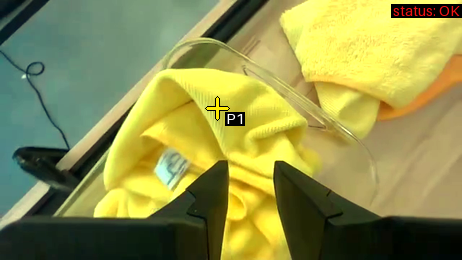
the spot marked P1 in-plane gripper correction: left by 0.8 in; up by 0.6 in
